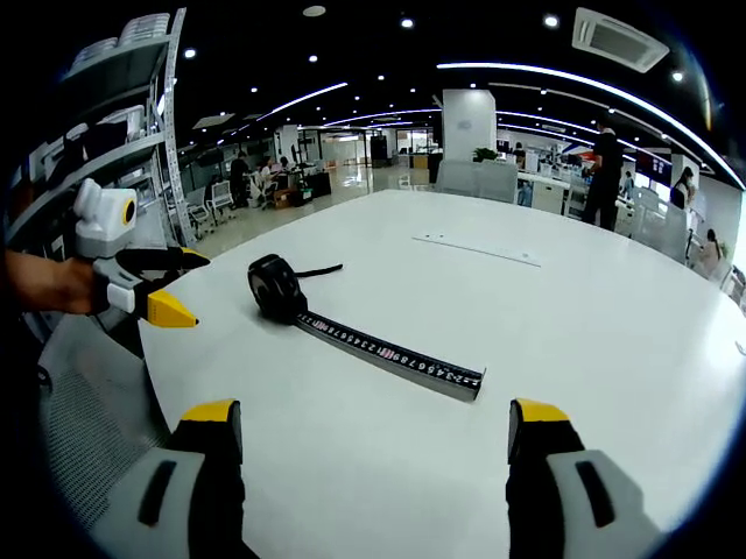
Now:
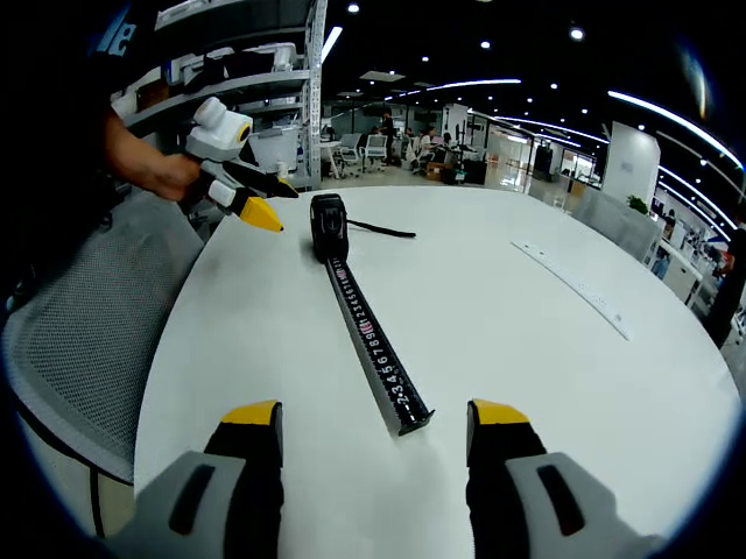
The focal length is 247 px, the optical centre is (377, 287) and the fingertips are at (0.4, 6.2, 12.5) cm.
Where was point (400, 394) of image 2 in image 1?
[454, 377]
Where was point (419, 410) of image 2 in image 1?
[474, 376]
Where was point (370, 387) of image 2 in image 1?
[426, 389]
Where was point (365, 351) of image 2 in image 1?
[403, 368]
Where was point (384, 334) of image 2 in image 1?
[406, 349]
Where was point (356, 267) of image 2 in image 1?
[324, 313]
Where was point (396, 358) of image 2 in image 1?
[430, 358]
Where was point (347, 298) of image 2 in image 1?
[348, 341]
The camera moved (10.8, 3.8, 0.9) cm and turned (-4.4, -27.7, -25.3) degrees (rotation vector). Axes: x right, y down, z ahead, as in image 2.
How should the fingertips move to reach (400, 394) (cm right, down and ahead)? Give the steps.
In image 1: (454, 377)
Lens distortion: small
With the camera's turn undone = (454, 377) rotated by (4.4, 27.7, 25.3) degrees = (550, 437)
Shift in x = 550 - 400 = 150 px
Pixels from centre = 550 - 377 = 173 px
Depth = (focal length × move right - pixels from centre × move ahead) / shift = (247 × 10.8 - 173 × 0.9) / 150 = (2667.6 - 155.7) / 150 = 2511.9 / 150 = 16.7 cm
Right of the camera ≈ 1.7 cm
Down from the camera ≈ 7.7 cm
Offset = (right, down, depth) - fingertips = (1.7, 7.7, 16.7) - (0.4, 6.2, 12.5) = (1.3, 1.5, 4.2) cm
Would the fingertips close on that exact spot? no
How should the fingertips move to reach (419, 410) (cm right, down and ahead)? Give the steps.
In image 1: (474, 376)
Lens distortion: small
With the camera's turn undone = (474, 376) rotated by (4.4, 27.7, 25.3) degrees = (579, 454)
Shift in x = 579 - 419 = 160 px
Pixels from centre = 579 - 377 = 202 px
Depth = (focal length × move right - pixels from centre × move ahead) / shift = (247 × 10.8 - 202 × 0.9) / 160 = (2667.6 - 181.8) / 160 = 2485.8 / 160 = 15.5 cm
Right of the camera ≈ 3.0 cm
Down from the camera ≈ 8.5 cm
Offset = (right, down, depth) - fingertips = (3.0, 8.5, 15.5) - (0.4, 6.2, 12.5) = (2.6, 2.3, 3.0) cm
Would the fingertips close on that exact spot? no
